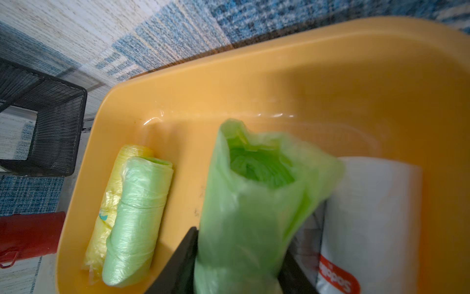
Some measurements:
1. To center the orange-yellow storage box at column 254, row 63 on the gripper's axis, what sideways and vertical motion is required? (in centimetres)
1.4 centimetres right and 8.5 centimetres up
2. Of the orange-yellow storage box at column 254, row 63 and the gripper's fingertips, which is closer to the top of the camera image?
the orange-yellow storage box at column 254, row 63
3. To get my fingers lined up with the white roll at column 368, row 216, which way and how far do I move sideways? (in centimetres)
7.0 centimetres right
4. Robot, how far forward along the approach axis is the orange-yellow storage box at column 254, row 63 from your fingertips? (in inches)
2.5 inches
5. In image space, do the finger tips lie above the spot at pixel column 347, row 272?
yes
